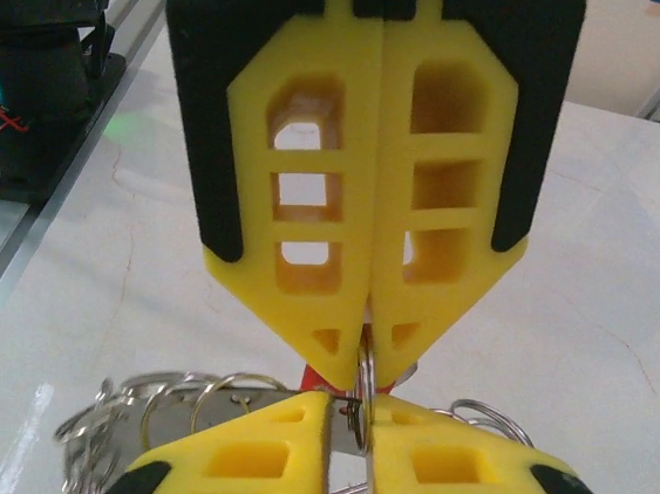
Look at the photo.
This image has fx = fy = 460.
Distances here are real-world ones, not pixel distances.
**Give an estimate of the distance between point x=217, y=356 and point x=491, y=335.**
7.2 inches

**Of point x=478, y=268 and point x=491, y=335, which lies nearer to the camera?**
point x=478, y=268

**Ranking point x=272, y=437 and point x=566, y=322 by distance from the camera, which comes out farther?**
point x=566, y=322

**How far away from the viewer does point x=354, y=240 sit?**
2.8 inches

